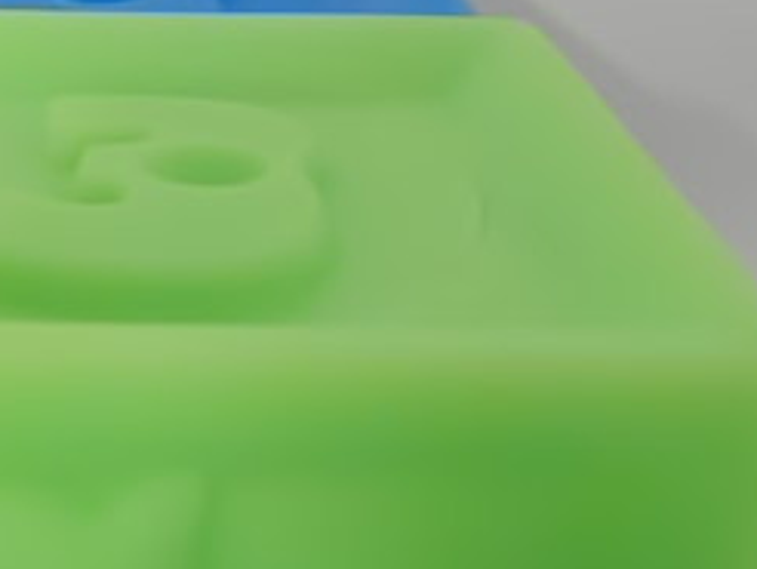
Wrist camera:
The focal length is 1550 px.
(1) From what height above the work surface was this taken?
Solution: About 6.4 inches
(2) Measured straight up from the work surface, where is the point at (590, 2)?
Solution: About 0.0 inches
